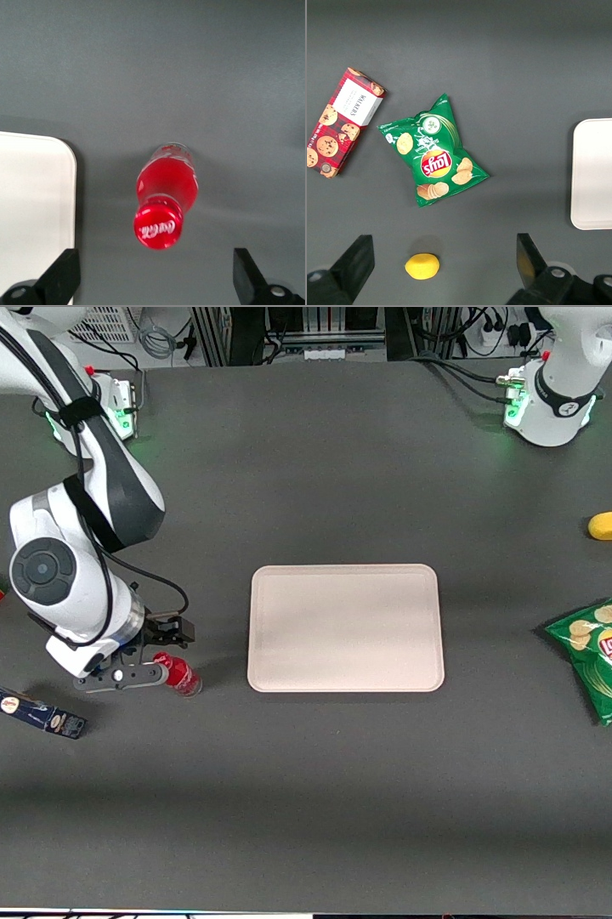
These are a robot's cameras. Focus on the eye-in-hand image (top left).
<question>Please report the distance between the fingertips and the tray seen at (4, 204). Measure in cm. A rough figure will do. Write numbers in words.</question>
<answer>Twenty-nine centimetres.</answer>
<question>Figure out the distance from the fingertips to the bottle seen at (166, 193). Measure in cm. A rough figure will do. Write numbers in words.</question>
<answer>Four centimetres.</answer>
